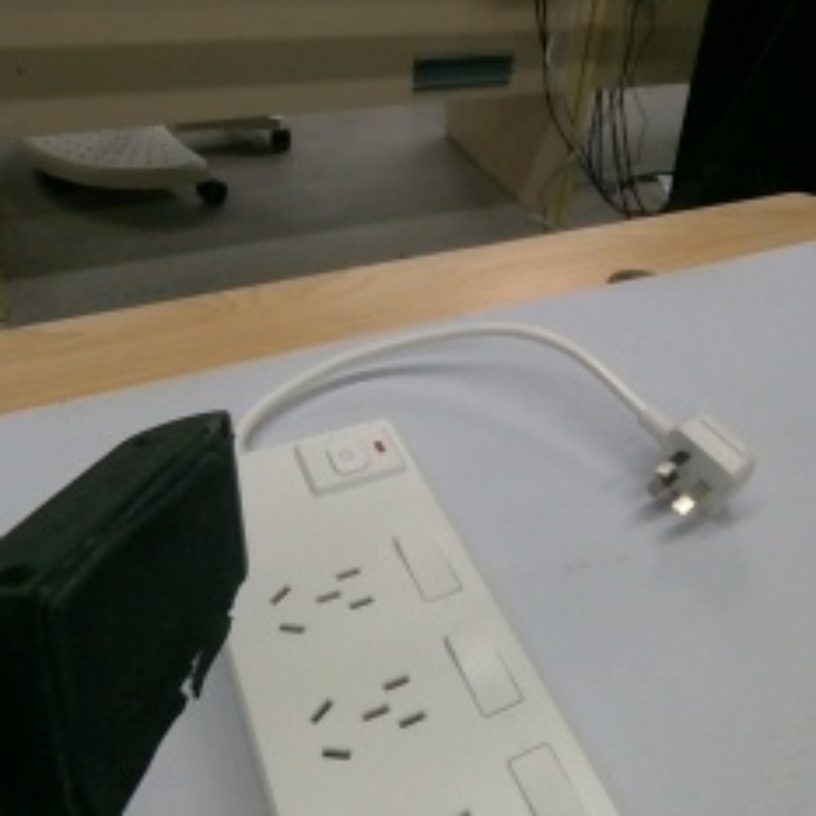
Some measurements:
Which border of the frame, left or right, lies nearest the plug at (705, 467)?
right
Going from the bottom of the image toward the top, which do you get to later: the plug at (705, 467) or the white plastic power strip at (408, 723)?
the plug
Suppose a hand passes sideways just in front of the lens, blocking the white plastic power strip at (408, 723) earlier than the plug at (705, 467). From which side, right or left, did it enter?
left
